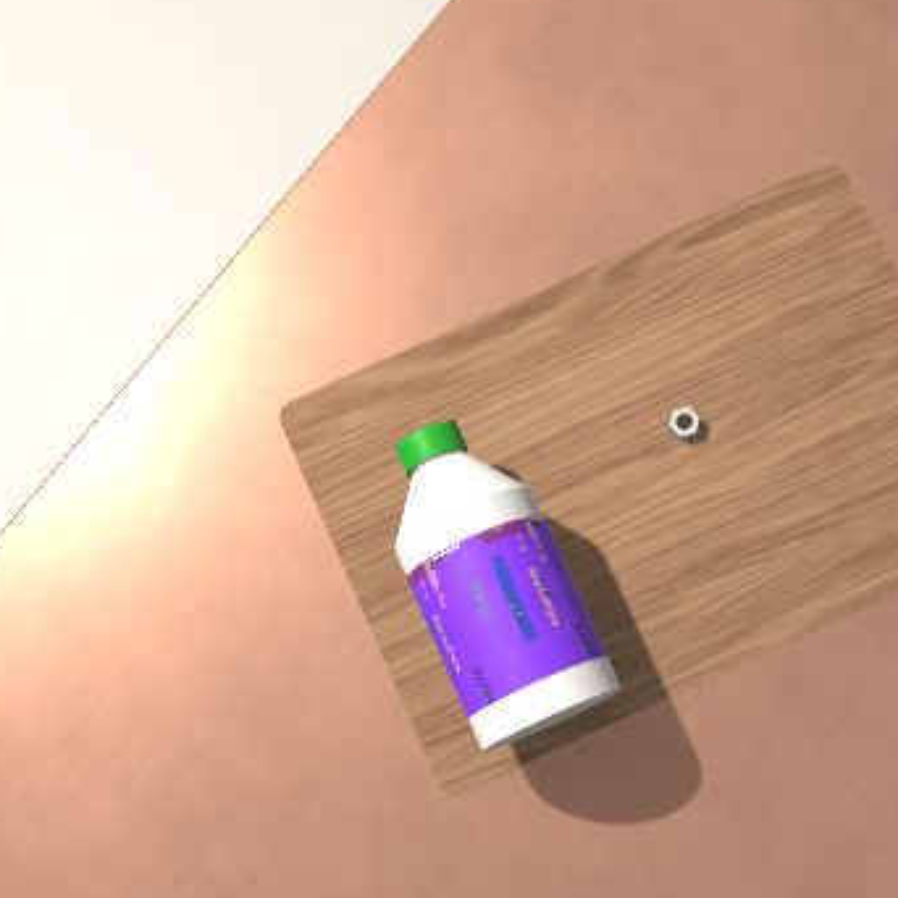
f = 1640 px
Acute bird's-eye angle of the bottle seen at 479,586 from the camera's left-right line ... 67 deg
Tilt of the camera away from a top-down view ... 14 deg
